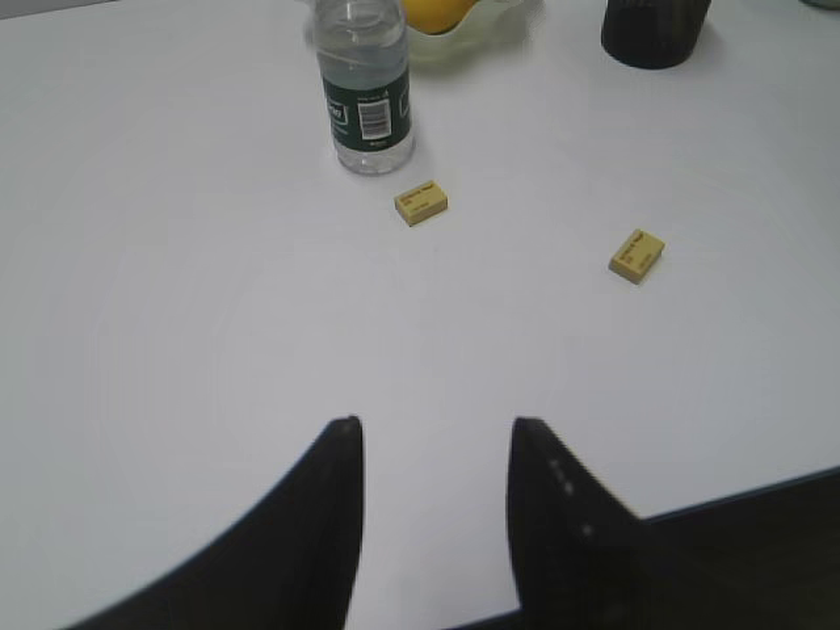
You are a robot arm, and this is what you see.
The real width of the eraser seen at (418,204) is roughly 2.2 cm.
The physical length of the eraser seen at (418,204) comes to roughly 3.3 cm.
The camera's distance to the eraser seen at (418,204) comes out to 44.0 cm.
